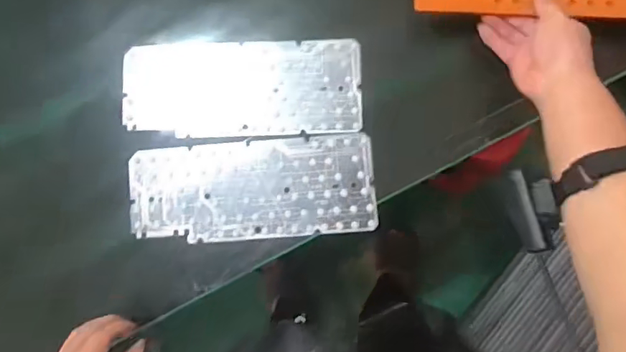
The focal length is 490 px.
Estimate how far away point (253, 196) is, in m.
0.564
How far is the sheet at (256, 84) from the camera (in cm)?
58.4
